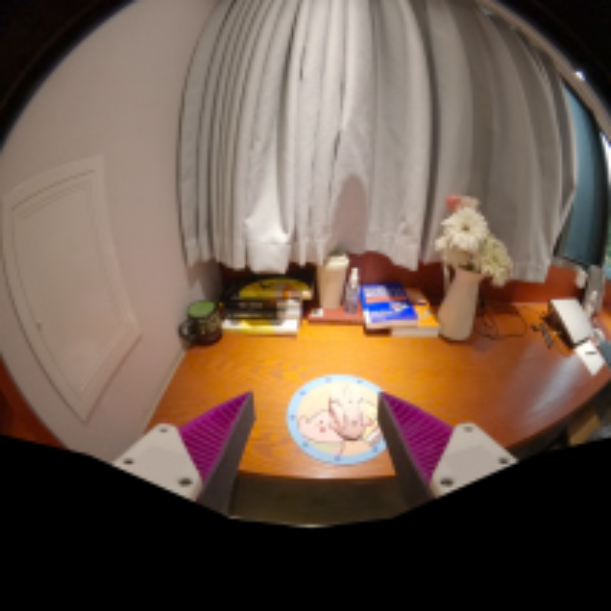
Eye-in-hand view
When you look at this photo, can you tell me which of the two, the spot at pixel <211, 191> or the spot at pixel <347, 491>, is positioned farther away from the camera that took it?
The spot at pixel <347, 491> is more distant.

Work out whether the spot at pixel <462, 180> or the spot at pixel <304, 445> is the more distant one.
The spot at pixel <462, 180> is the more distant one.

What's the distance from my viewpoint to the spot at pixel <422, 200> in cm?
It's about 51.8 cm away.

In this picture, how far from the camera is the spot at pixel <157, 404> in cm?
Close to 46.4 cm.

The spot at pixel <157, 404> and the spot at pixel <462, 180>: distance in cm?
Somewhere around 94.1 cm.

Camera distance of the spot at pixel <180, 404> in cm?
Depth: 47.4 cm.

